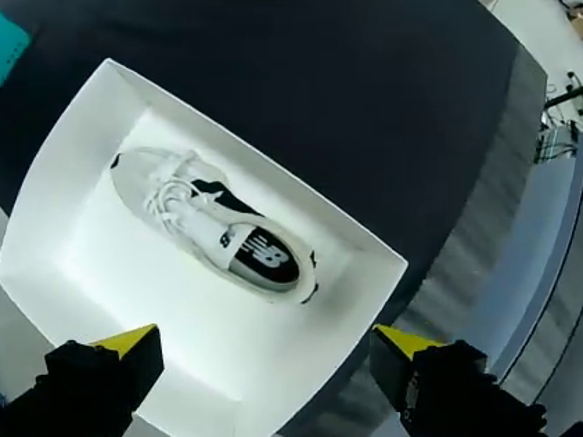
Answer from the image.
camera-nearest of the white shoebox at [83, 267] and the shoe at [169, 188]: the shoe
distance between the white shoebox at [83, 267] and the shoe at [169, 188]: 21.7 cm
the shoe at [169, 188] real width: 7.7 cm
